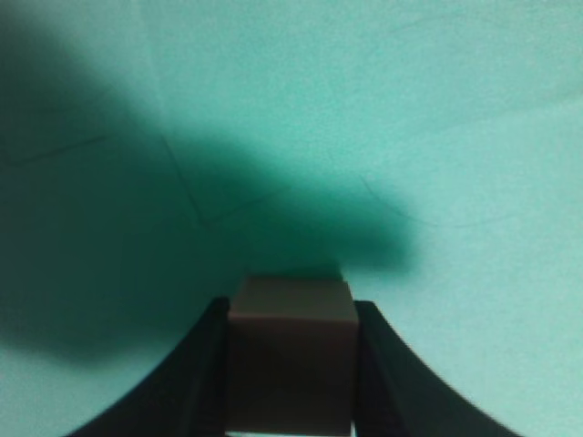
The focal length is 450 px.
[request] what is distance of the spot at pixel (270,44) to the camera
(Unit: m) Reply in plain English.
[reply] Somewhere near 0.121 m.
[request] Report the depth value at the spot at pixel (25,174). (Unit: m) Reply in plain English.
[reply] That's 0.125 m.
[request] In three-dimensional space, how far apart are the spot at pixel (270,44) and the spot at pixel (487,282), in m? Reply in plain English.
[reply] roughly 0.092 m
[request] Could you check which is nearer to the camera, the spot at pixel (135,308) or the spot at pixel (280,318)? Reply in plain English.
[reply] Looks like the spot at pixel (280,318).
[request] Estimate the distance between the camera and the spot at pixel (468,289). (Unit: m) Reply in plain English.
[reply] Roughly 0.131 m from the viewpoint.
[request] Give me the depth of the spot at pixel (487,282). (Unit: m) Reply in plain English.
[reply] 0.131 m or so.
